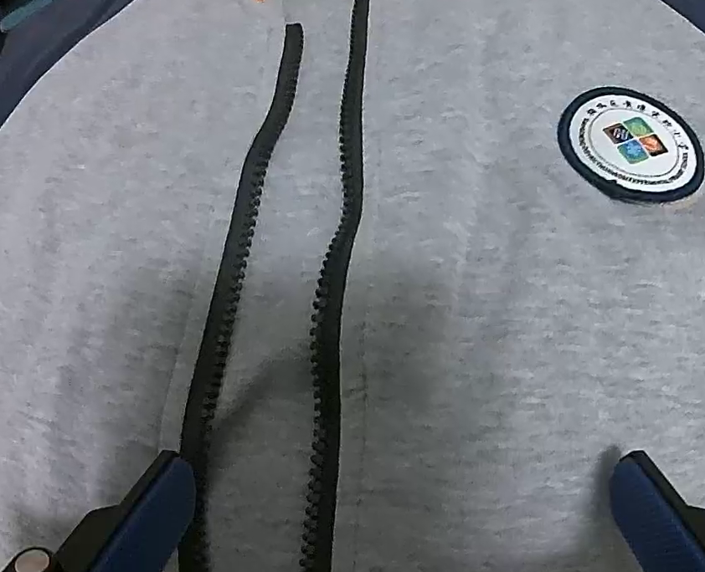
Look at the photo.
(1) Compute the depth of the surface at (549,318) in camera coordinates. (Unit: centimeters)
Solution: Depth: 12.3 cm.
(2) Compute the depth of the surface at (81,365) in camera coordinates. (Unit: centimeters)
Solution: Depth: 13.7 cm.
(3) Compute the depth of the surface at (380,155) in camera coordinates. (Unit: centimeters)
Solution: Depth: 15.2 cm.
(4) Compute the depth of the surface at (591,334) in camera coordinates. (Unit: centimeters)
Solution: Depth: 11.9 cm.
(5) Compute the depth of the surface at (616,399) in camera coordinates. (Unit: centimeters)
Solution: Depth: 11.2 cm.
(6) Compute the depth of the surface at (305,186) in camera coordinates. (Unit: centimeters)
Solution: Depth: 15.2 cm.
